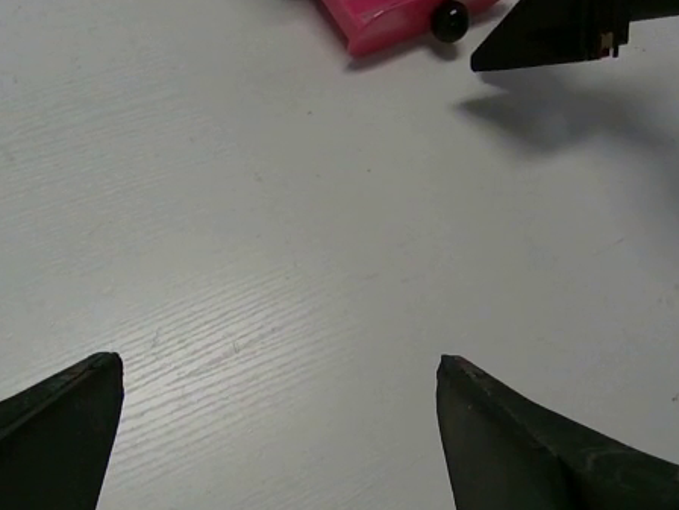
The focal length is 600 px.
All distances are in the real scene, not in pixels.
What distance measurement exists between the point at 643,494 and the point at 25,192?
15.18 inches

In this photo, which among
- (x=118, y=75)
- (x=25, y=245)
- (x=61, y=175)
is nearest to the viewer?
(x=25, y=245)

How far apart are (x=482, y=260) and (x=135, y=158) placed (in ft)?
0.811

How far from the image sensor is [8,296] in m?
0.334

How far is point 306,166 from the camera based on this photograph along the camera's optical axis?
424 mm

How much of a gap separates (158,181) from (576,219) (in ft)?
1.002

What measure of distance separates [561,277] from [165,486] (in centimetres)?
30.1

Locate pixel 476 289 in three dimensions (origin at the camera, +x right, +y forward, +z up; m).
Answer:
(0.093, 0.412, -0.024)

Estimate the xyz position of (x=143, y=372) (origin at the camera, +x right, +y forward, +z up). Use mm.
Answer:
(-114, 334, -68)

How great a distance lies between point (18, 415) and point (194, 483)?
0.243 metres

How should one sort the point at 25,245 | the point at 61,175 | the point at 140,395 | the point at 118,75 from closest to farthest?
the point at 140,395
the point at 25,245
the point at 61,175
the point at 118,75

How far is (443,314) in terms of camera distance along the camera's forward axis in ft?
1.304

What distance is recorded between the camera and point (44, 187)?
1.214 feet

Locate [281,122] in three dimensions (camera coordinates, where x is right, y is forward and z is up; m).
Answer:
(-0.043, 0.435, 0.095)

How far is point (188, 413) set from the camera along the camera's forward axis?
33.0 cm

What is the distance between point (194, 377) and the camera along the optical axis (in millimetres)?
340

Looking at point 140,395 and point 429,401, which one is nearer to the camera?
point 140,395

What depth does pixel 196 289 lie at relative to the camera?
14.35 inches

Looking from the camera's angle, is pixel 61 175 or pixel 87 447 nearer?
pixel 87 447

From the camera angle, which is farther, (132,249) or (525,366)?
(525,366)

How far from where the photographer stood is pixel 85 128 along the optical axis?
395mm

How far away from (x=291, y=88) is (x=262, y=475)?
27.7 cm

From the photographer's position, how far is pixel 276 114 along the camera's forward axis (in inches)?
17.21
